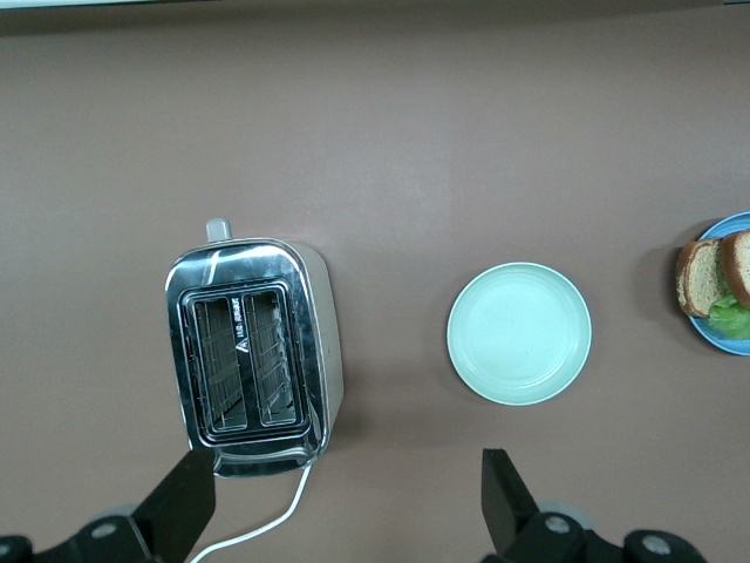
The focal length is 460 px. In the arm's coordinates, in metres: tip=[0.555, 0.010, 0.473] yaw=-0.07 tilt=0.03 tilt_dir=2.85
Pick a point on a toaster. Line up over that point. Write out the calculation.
Toaster: pixel (253, 329)
Spot straight below the gripper: (382, 302)
Offset right in the picture ≈ -0.136 m
Offset up in the picture ≈ -0.008 m
Picture right, in the arm's axes = (cos(yaw), sin(yaw)) = (cos(-0.07), sin(-0.07)) = (0.998, -0.070)
Picture up, in the arm's axes = (-sin(yaw), cos(yaw)) = (0.070, 0.998)
Move = offset right × picture right + offset up × picture up = -0.136 × (0.998, -0.070) + (-0.008) × (0.070, 0.998) = (-0.136, 0.002) m
Goal = tip + move = (0.555, 0.010) + (-0.136, 0.002) = (0.419, 0.012) m
Distance to move = √((-0.136)² + 0.002²) = 0.136 m
Already lined up (within 0.02 m)? 0.136 ≥ 0.02, so no
